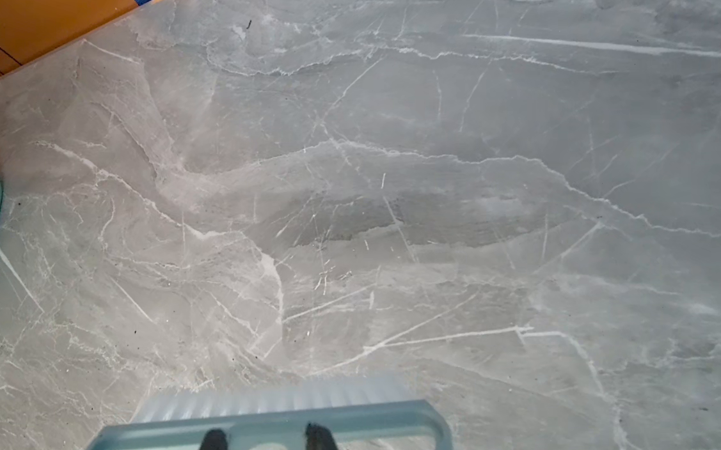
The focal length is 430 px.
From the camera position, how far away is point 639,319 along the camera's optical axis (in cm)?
27.8

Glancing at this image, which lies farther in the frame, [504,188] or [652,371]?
[504,188]

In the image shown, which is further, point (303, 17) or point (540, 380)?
point (303, 17)

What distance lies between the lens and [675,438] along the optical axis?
10.21 inches

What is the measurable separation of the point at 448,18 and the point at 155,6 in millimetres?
332

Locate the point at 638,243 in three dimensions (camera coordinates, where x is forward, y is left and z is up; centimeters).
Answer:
(29.0, -15.3, -0.9)

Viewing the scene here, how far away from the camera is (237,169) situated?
361mm

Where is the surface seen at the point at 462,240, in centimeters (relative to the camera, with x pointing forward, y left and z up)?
(30.8, -6.3, -0.8)

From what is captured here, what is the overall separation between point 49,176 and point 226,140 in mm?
219

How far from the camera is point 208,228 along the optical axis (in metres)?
0.348

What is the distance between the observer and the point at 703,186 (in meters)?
0.294

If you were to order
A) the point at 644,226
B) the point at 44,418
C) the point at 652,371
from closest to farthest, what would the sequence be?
1. the point at 652,371
2. the point at 644,226
3. the point at 44,418

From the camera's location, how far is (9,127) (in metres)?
0.449

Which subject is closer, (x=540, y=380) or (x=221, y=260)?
(x=540, y=380)

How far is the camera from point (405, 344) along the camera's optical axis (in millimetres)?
293

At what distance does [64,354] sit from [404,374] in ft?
0.942

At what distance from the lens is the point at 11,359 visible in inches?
13.59

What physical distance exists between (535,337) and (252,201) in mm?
214

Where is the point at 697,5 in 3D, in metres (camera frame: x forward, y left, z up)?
(0.330, -0.211, 0.135)

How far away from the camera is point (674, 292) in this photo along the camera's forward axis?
0.279 metres

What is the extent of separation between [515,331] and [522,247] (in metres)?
0.049

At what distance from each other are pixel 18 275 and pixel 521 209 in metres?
0.450

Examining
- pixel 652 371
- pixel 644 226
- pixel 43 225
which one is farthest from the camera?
pixel 43 225
